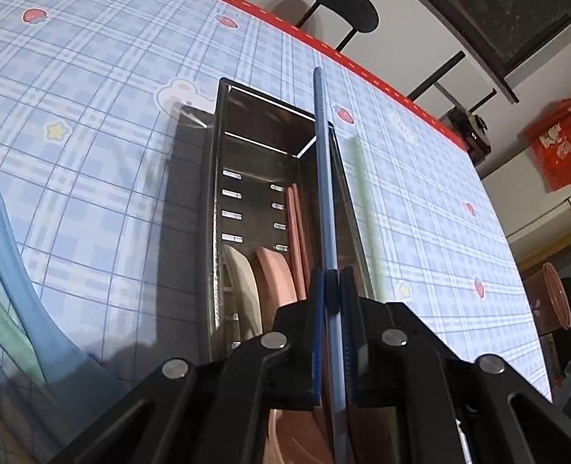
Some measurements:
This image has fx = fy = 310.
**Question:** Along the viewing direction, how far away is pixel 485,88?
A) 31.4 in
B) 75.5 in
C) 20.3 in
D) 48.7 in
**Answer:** D) 48.7 in

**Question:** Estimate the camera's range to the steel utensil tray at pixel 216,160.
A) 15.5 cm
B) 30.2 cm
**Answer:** A) 15.5 cm

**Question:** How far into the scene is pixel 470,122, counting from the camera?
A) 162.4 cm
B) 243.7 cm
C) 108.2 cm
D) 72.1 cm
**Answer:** C) 108.2 cm

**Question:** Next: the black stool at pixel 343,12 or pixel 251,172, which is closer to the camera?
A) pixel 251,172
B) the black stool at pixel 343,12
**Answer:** A) pixel 251,172

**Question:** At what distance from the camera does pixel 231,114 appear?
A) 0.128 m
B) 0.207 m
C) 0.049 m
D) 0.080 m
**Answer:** B) 0.207 m

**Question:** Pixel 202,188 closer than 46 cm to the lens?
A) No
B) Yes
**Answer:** B) Yes

